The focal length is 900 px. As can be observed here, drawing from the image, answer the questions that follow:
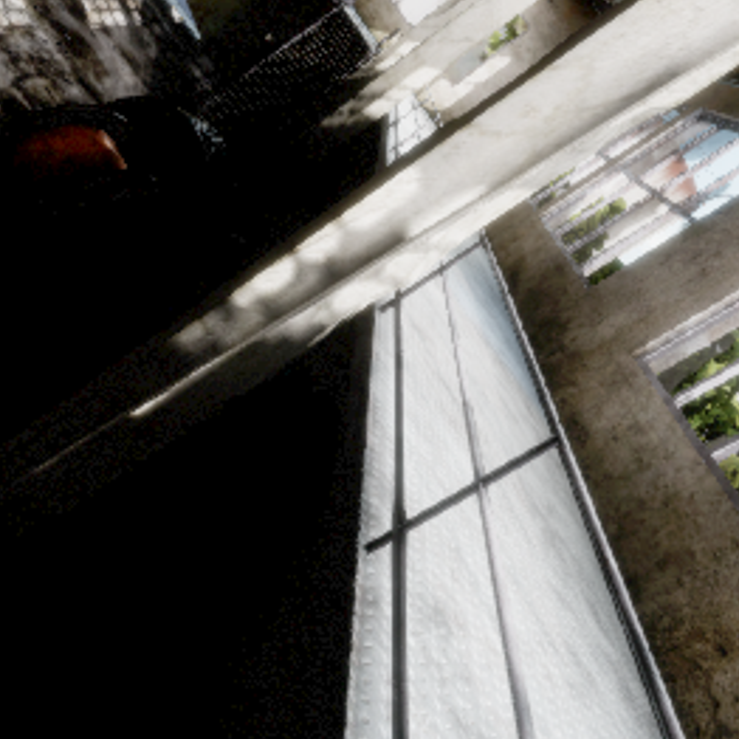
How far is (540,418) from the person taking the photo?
8.00 metres

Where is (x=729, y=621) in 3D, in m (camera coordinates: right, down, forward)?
(1.91, 1.34, 5.21)

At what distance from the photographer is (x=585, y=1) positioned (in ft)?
80.3

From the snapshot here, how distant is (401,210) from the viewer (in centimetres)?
419

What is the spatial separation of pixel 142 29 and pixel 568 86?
62.3 feet

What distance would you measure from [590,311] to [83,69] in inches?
416

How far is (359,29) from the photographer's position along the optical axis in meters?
20.8

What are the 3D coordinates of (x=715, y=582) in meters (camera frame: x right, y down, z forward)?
(1.95, 1.20, 5.51)

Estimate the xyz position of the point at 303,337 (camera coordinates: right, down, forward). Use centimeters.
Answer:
(-34, -17, 444)

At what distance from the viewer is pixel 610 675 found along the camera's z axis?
4644mm

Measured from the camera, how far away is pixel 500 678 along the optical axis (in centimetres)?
316

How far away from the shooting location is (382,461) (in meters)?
3.38

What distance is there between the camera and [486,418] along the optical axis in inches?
227

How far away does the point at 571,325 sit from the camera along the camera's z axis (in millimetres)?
9684

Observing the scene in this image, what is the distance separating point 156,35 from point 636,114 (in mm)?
19873
